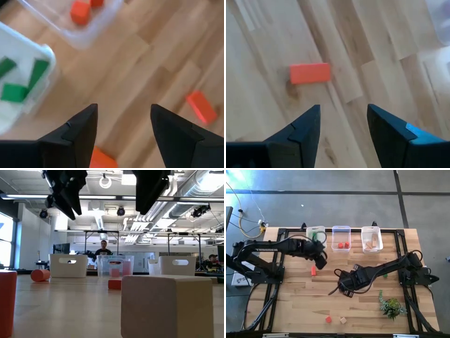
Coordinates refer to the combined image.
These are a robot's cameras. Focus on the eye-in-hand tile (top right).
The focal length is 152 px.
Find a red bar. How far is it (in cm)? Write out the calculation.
Location: (310, 73)
Endpoints: (289, 75), (330, 72)
Span in pixels = √((330 - 289)² + (75 - 72)²) = 41 px
Real span ≈ 6.3 cm
Depth = focal length · real span / span in pixels = 152 · 6.3 / 41 = 23.4 cm
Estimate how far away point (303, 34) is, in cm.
24.8
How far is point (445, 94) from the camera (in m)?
0.298
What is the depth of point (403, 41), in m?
0.280
